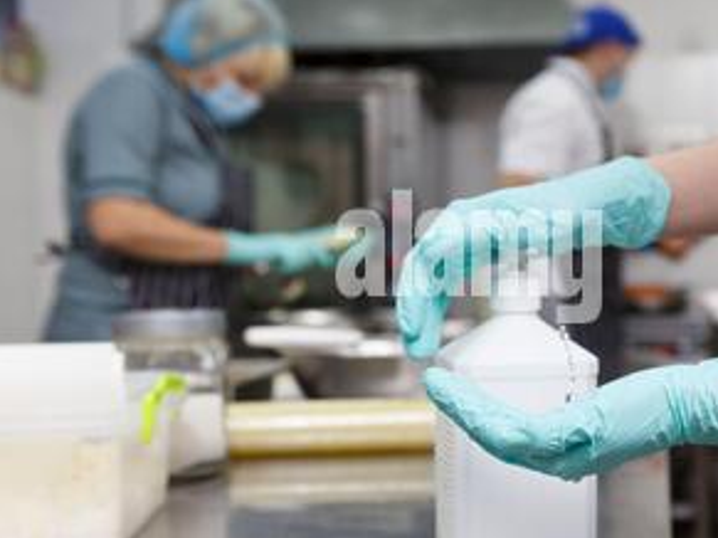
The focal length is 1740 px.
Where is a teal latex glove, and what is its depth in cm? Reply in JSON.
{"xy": [620, 415], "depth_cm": 132.6}
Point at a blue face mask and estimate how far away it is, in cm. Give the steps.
Location: (230, 104)
Edge pixels: (196, 97), (260, 109)
Apparent size = sqrt((260 - 196)^2 + (109 - 97)^2) = 65 px
True size ≈ 10.4 cm
Distance = focal length * true size / apparent size = 1740 * 10.4 / 65 = 278.4 cm
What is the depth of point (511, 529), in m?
1.42
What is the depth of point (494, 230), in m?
1.45
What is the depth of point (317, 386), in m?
1.99
